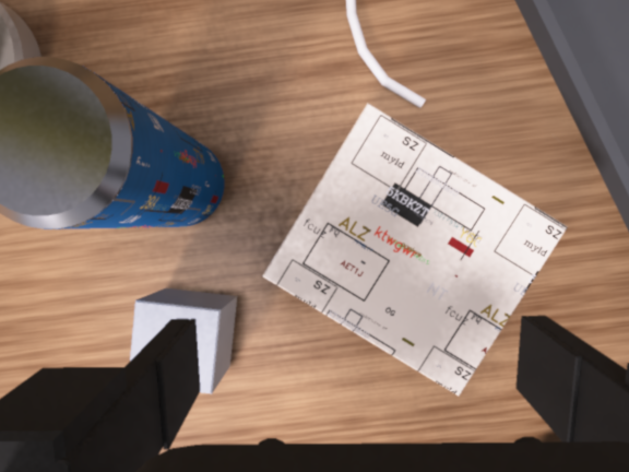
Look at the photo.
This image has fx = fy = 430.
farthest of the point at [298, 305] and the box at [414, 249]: The point at [298, 305].
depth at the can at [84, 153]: 5.2 inches.
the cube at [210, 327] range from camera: 8.8 inches.
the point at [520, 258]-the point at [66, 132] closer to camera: The point at [66, 132].
